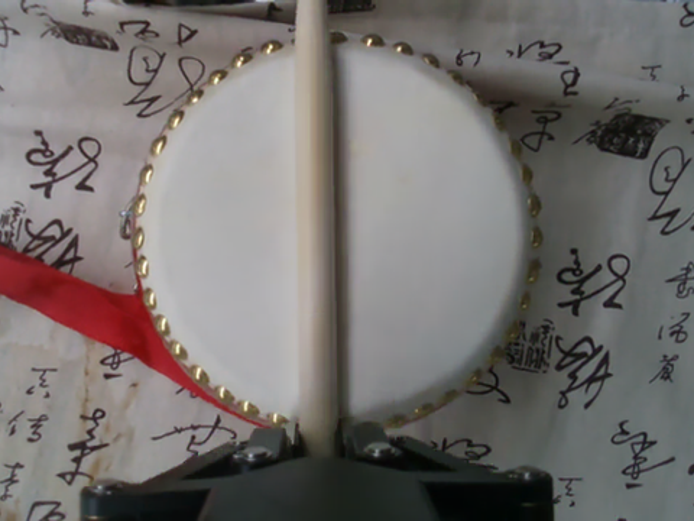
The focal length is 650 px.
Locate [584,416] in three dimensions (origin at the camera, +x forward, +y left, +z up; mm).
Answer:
(372, -133, -87)

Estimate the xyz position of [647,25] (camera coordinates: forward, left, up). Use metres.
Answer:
(0.380, -0.172, 0.135)

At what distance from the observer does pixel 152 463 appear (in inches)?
14.00

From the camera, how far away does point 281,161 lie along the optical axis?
0.248 m

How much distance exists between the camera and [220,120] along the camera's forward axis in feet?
0.821

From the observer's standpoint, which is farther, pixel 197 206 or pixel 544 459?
pixel 544 459

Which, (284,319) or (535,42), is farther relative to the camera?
(535,42)

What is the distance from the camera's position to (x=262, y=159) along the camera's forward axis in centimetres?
24.9

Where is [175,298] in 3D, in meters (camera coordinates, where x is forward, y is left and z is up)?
(0.248, 0.065, -0.015)

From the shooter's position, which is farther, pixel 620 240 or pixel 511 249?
pixel 620 240

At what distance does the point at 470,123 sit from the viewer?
256 millimetres

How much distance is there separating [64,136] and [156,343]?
4.86 inches

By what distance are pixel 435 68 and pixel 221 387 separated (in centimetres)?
15.0

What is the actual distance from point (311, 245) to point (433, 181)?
54mm

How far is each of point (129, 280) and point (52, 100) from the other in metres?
0.106

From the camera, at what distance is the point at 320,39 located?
0.246 metres

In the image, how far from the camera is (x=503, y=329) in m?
0.259

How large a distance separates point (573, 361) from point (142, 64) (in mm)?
292

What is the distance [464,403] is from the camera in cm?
36.9

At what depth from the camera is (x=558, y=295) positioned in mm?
374

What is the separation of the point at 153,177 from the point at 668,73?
298mm
